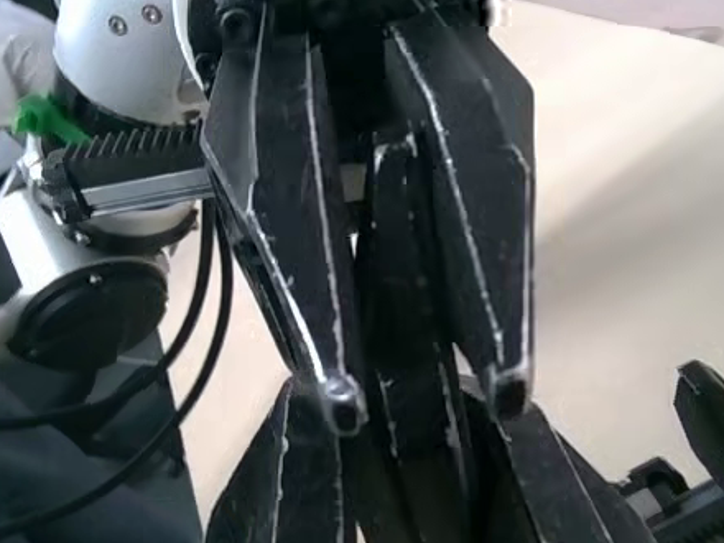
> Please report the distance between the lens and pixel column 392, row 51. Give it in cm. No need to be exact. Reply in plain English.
I'd say 9 centimetres.
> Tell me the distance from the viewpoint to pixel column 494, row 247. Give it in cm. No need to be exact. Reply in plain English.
6 centimetres or so.
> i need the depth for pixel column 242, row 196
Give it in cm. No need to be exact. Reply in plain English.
Roughly 7 centimetres.
